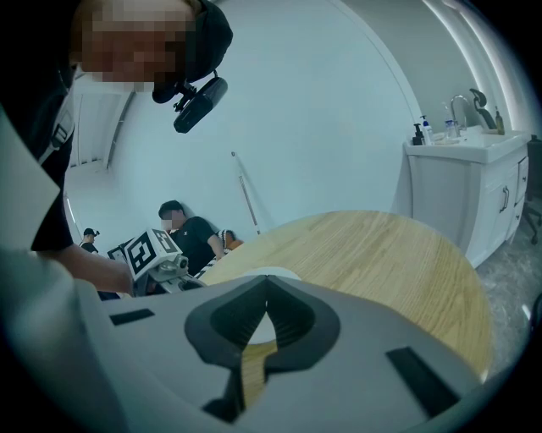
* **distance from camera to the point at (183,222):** 42.6 inches
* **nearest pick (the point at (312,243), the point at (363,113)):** the point at (312,243)
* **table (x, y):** (381,254)
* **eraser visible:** no
